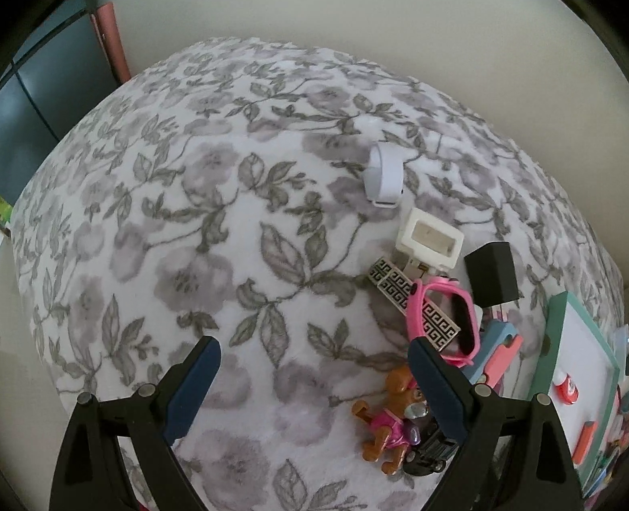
1. How far is the black block at x=490, y=277 to the black toy car at x=432, y=449? Measure in centimeters. Digits only.
14.1
2. What's farther from the viewpoint: the surface at x=214, y=347 or the black block at x=490, y=277?
black block at x=490, y=277
3. Quick one: the toy pup at x=388, y=425 or the patterned bar at x=394, y=286, which is farther out from the camera?
patterned bar
4. Which sits in front relative to the camera, the black toy car at x=432, y=449 or the surface at x=192, y=403?
surface at x=192, y=403
